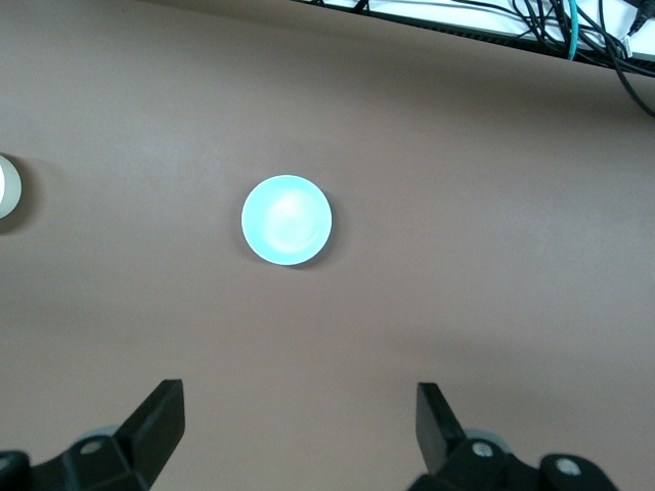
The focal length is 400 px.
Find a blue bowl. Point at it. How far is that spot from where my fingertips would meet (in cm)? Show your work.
Where the fingertips would meet: at (304, 391), depth ≈ 16.4 cm
Blue bowl: at (286, 219), depth ≈ 56.6 cm
Ahead = object depth − fingertip depth = 56.6 − 16.4 = 40.2 cm
Right of the fingertips ≈ -5.2 cm
Down from the fingertips ≈ -9.9 cm
Total distance = √(ahead² + right² + down²) = √(40.2² + (-5.2)² + (-9.9)²) = 41.7 cm
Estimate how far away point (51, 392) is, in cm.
57.9
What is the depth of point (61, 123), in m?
0.574
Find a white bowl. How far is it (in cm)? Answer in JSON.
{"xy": [7, 188], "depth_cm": 54.0}
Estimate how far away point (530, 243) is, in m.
0.572
